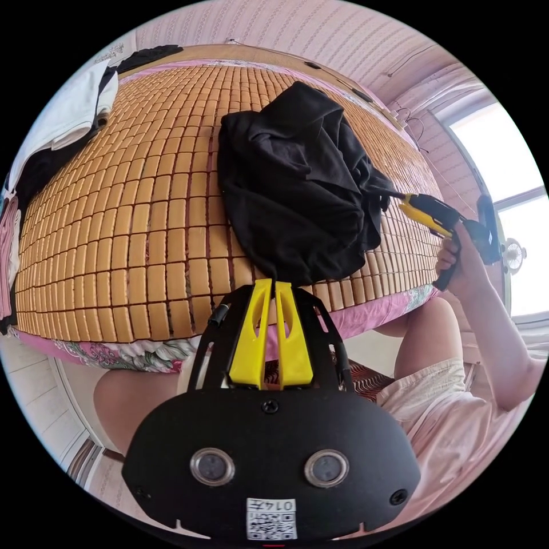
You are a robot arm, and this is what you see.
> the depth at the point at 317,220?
6.7 inches
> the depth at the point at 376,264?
9.0 inches
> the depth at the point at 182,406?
1.6 inches
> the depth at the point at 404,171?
14.3 inches
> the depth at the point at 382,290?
9.0 inches
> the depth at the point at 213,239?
6.2 inches
